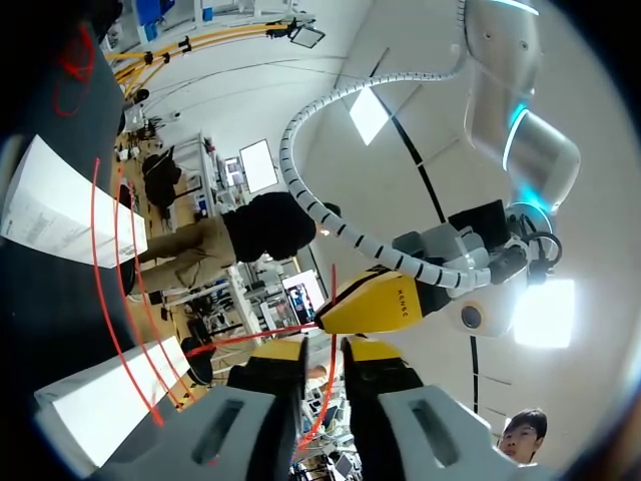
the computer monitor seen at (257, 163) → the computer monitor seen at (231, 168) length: 31.9 centimeters
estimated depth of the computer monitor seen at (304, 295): 214.7 centimeters
